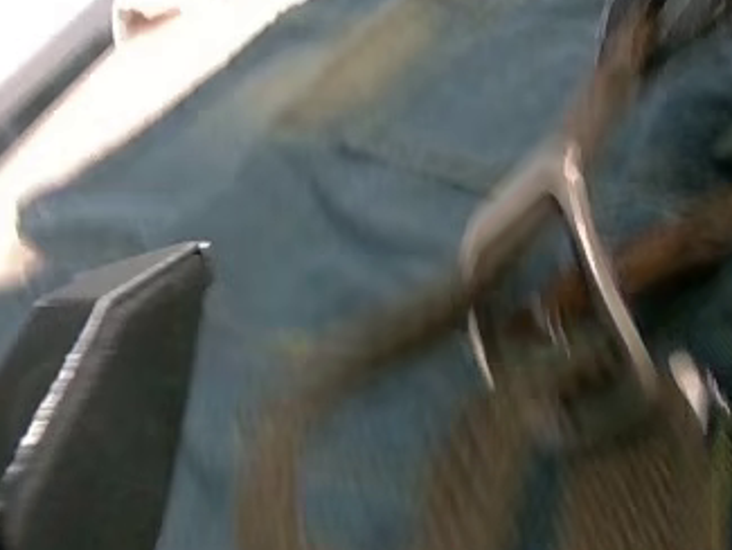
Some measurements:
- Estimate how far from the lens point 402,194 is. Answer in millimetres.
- Point 402,194 sits about 307 millimetres away.
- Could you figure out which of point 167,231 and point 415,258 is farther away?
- point 167,231
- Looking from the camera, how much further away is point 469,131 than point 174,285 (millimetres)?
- Point 469,131 is 224 millimetres farther back.
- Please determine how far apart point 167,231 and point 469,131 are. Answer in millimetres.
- Around 125 millimetres.
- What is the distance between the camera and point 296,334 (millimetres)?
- Point 296,334 sits about 278 millimetres away.
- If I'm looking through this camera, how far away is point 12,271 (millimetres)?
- 460 millimetres from the camera.
